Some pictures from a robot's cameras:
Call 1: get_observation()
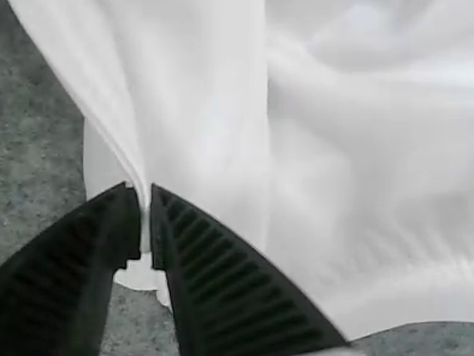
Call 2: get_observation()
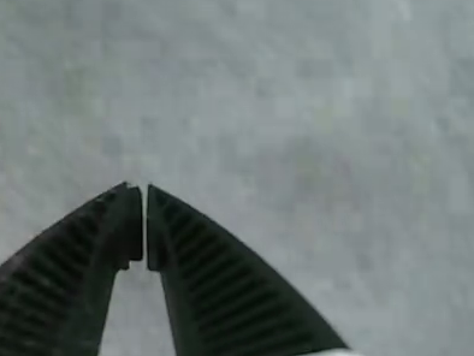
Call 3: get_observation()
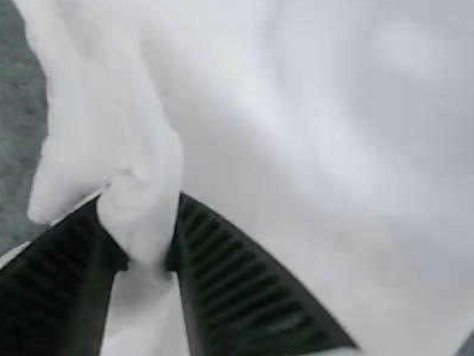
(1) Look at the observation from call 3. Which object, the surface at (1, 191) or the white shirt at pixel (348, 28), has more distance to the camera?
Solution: surface at (1, 191)
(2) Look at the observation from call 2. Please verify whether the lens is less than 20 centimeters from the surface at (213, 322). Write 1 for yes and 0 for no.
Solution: 1
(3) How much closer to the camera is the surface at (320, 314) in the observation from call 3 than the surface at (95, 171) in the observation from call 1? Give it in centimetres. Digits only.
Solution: 7.2
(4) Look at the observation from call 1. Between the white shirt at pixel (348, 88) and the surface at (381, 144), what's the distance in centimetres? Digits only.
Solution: 2.1
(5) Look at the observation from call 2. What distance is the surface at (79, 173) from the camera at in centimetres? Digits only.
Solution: 17.2
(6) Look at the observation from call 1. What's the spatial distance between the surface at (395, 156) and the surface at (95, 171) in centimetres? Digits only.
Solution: 9.3
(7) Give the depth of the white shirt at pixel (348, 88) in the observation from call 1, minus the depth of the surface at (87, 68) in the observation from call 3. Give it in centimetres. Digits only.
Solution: 3.1
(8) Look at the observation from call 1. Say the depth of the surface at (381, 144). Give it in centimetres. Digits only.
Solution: 17.3
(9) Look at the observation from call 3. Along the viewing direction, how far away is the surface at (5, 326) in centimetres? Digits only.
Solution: 8.6
